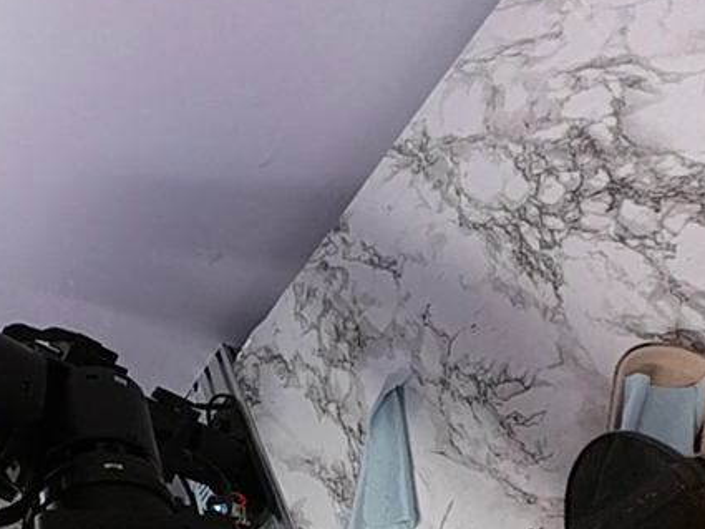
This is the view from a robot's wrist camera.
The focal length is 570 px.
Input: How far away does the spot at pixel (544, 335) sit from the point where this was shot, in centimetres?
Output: 39.0 cm
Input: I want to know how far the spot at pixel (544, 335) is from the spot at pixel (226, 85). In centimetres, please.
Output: 47.9 cm
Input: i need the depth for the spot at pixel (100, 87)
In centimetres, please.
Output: 60.6 cm
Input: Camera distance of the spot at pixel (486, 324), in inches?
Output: 17.3 in
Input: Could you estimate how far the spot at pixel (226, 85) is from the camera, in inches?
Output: 26.1 in
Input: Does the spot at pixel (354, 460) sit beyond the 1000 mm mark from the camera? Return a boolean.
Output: false
